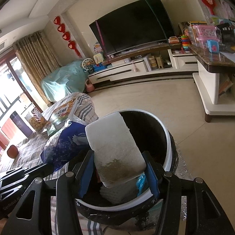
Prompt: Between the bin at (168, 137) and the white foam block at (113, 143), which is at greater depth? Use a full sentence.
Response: Ranking the bin at (168, 137) and the white foam block at (113, 143) by depth, the farther comes out as the bin.

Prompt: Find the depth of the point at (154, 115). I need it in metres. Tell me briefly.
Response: The depth of the point at (154, 115) is 0.185 m.

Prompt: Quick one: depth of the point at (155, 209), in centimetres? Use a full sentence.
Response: From where the picture was taken, the point at (155, 209) is about 26.6 cm away.

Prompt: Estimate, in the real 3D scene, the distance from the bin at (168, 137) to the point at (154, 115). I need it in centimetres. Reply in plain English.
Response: Straight-line distance, the bin at (168, 137) to the point at (154, 115): 5.6 cm.

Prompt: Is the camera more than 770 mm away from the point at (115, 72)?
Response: yes

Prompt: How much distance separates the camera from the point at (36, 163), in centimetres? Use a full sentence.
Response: Seen from the camera, the point at (36, 163) lies at a depth of 28.2 cm.

